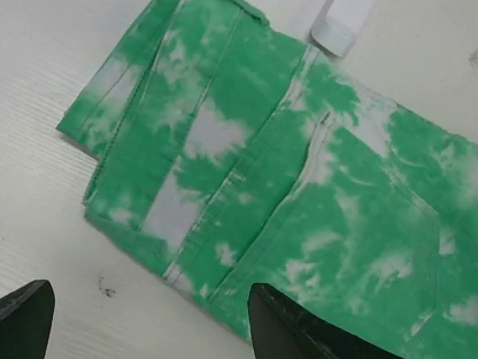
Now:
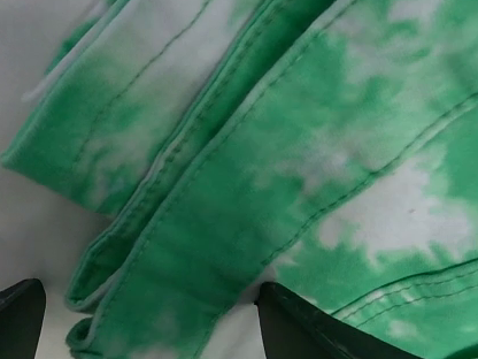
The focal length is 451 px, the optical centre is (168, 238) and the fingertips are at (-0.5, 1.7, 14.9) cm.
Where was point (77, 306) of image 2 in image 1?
[88, 202]
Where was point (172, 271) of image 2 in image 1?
[125, 173]
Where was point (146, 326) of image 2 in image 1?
[115, 198]
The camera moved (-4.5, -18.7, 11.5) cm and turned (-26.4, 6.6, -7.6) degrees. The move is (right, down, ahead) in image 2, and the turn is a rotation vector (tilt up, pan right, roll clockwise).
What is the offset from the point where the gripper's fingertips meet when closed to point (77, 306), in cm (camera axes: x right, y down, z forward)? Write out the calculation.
Same point in image 1: (88, 202)
Lens distortion: small
Without the rotation = (88, 202) rotated by (26.4, -6.6, 7.6) degrees = (36, -55)
Parallax in y = -55 - 306 = -361 px
Pixels from centre = -55 - 238 = -293 px
Depth = (focal length * move down - pixels from centre * move ahead) / parallax = (451 * (-18.7) - (-293) * 11.5) / (-361) = (-8433.7 - (-3369.5)) / (-361) = -5064.2 / (-361) = 14.0 cm
Right of the camera = (x - centre x) * depth / focal length = (77 - 168) * 14.0 / 451 = -2.8 cm
Down from the camera = (y - centre y) * depth / focal length = (306 - 238) * 14.0 / 451 = 2.1 cm
Offset = (right, down, depth) - fingertips = (-2.8, 2.1, 14.0) - (-0.5, 1.7, 14.9) = (-2.3, 0.4, -0.9) cm
Would closing now pinch that exact spot? maybe
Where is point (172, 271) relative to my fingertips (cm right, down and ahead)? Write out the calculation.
Same point in image 1: (125, 173)
Lens distortion: small
Without the rotation = (125, 173) rotated by (26.4, -6.6, 7.6) degrees = (83, -88)
Parallax in y = -88 - 271 = -359 px
Pixels from centre = -88 - 238 = -326 px
Depth = (focal length * move down - pixels from centre * move ahead) / parallax = (451 * (-18.7) - (-326) * 11.5) / (-359) = (-8433.7 - (-3749)) / (-359) = -4684.7 / (-359) = 13.0 cm
Right of the camera = (x - centre x) * depth / focal length = (172 - 168) * 13.0 / 451 = 0.1 cm
Down from the camera = (y - centre y) * depth / focal length = (271 - 238) * 13.0 / 451 = 1.0 cm
Offset = (right, down, depth) - fingertips = (0.1, 1.0, 13.0) - (-0.5, 1.7, 14.9) = (0.6, -0.7, -1.9) cm
Would closing now pinch that exact spot? no
